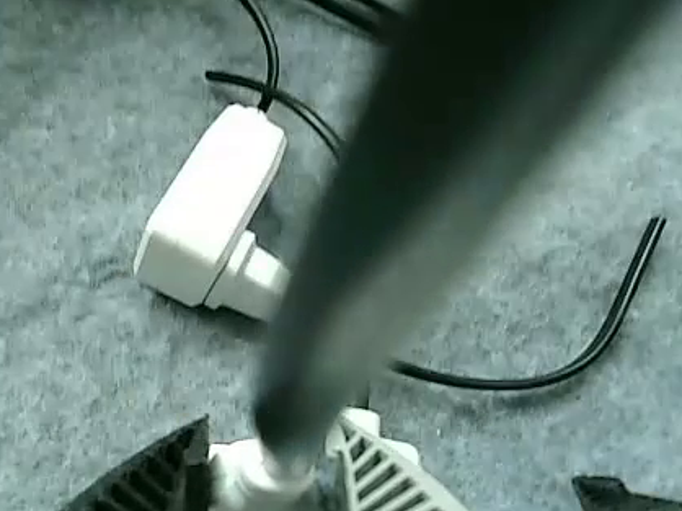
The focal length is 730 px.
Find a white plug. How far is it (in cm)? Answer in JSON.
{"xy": [199, 257], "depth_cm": 17.4}
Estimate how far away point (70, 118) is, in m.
0.217
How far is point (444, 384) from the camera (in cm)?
19.9
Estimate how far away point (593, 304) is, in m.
0.219
